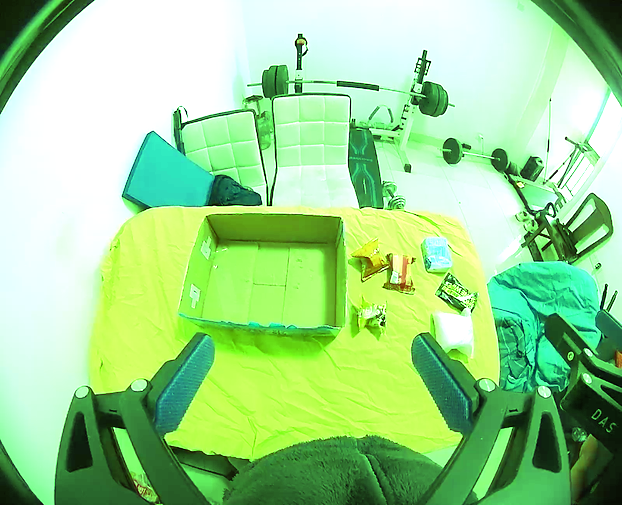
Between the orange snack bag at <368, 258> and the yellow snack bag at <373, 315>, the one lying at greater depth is the orange snack bag.
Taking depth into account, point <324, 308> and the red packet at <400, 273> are 0.203 m apart.
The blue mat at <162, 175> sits 0.727 m from the camera.
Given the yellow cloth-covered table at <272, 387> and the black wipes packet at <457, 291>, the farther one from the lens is the black wipes packet.
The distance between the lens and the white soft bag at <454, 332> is 0.451 m.
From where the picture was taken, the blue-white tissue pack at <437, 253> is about 0.574 m away.
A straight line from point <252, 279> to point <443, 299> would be 0.476 m long.
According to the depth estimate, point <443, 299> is 0.536 m from the camera.
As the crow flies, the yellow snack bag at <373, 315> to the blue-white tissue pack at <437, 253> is 0.265 m.
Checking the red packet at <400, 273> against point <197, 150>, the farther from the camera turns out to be point <197, 150>.
